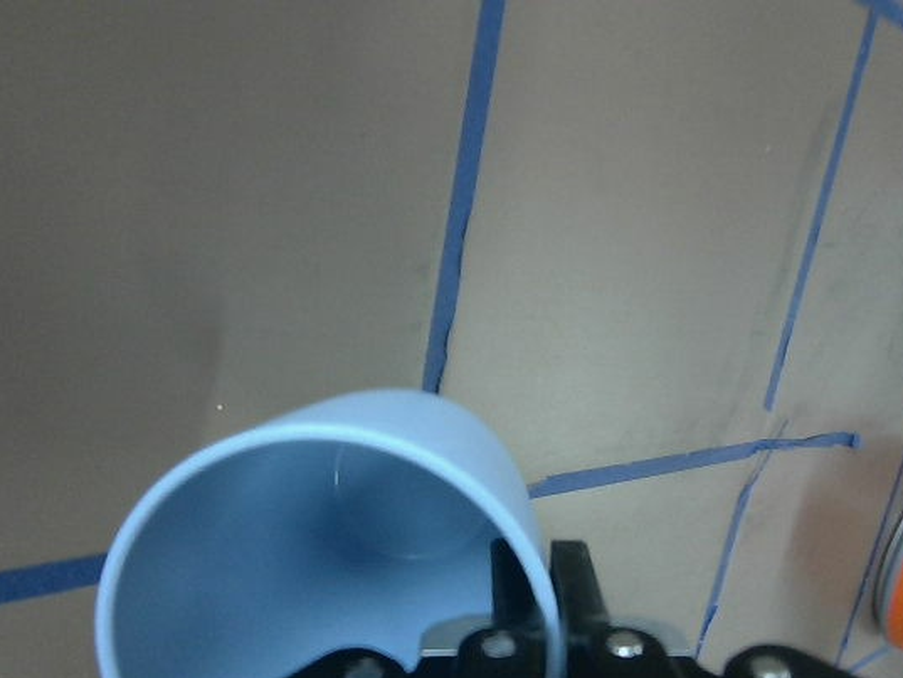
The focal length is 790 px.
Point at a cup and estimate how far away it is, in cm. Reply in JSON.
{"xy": [330, 529], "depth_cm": 22.8}
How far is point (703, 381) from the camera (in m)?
0.40
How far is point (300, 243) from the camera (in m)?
0.24
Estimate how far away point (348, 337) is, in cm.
26.1
